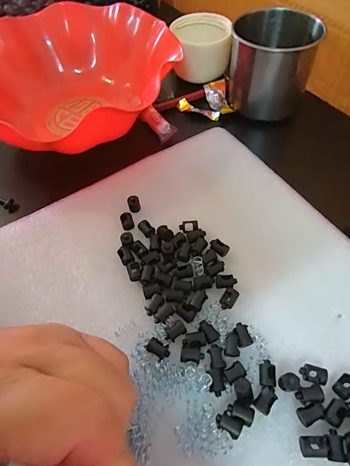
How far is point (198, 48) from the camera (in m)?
0.319
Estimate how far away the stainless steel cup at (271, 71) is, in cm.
31.6
